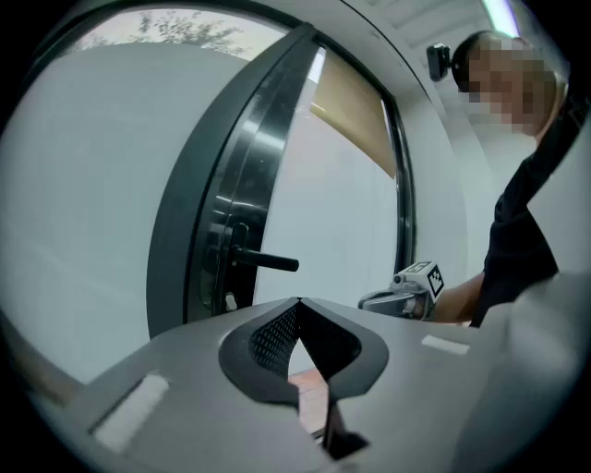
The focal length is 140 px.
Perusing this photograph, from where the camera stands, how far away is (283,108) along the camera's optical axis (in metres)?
0.306

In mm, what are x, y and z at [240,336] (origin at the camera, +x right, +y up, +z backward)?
(-29, -52, -59)

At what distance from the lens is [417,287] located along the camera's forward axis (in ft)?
0.624

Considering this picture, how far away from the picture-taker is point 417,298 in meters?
0.183

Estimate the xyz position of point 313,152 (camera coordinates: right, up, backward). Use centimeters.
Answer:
(5.0, 24.1, -37.1)

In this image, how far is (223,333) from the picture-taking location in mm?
60

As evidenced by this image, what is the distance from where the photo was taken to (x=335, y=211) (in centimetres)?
40.0

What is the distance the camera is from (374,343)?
53 millimetres

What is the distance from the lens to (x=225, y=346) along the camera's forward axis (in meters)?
0.051

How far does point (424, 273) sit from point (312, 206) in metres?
0.290

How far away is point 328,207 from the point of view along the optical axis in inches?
15.25

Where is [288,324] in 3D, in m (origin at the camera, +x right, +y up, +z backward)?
(-0.006, -0.066, -0.093)

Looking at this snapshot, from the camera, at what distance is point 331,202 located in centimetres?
39.5
